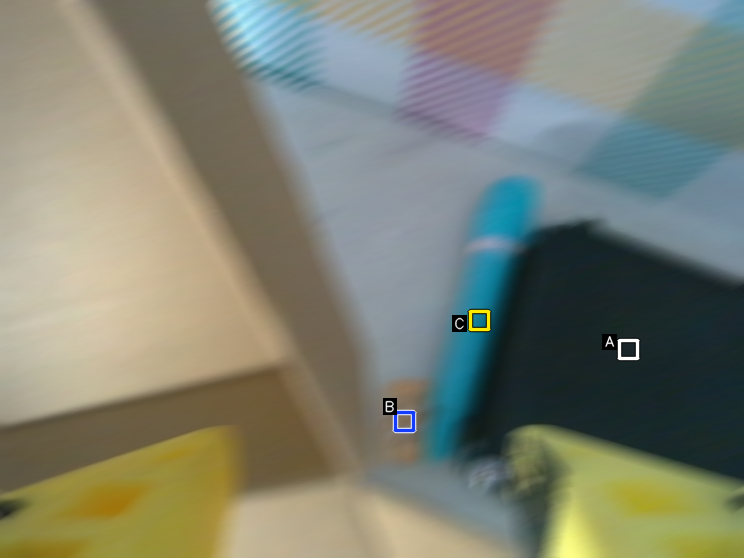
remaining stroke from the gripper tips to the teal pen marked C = 9.2 inches.
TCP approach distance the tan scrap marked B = 7.6 inches.
